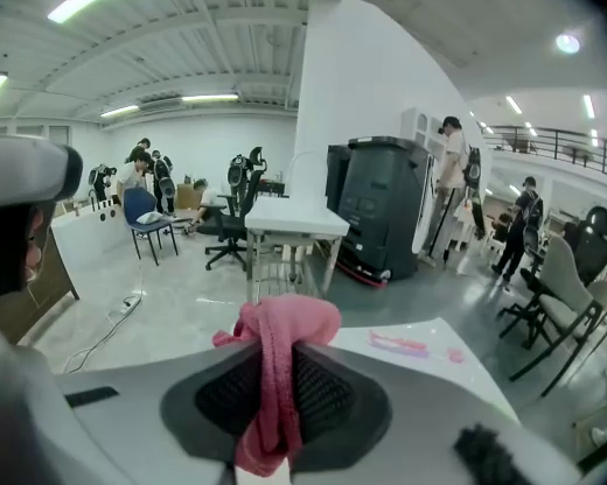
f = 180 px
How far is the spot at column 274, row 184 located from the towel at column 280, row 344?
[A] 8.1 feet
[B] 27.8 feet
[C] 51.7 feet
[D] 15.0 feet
[A]

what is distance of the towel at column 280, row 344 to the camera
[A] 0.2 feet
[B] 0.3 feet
[B]

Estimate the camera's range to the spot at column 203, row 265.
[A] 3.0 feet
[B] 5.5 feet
[B]

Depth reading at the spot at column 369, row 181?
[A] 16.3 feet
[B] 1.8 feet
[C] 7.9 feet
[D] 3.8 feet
[D]

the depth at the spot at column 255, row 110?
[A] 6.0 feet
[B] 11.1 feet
[B]

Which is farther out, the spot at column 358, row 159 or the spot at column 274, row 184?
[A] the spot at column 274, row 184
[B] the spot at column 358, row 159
[A]

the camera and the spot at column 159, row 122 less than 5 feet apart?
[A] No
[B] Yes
[A]

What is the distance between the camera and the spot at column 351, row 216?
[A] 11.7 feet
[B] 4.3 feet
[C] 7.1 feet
[B]

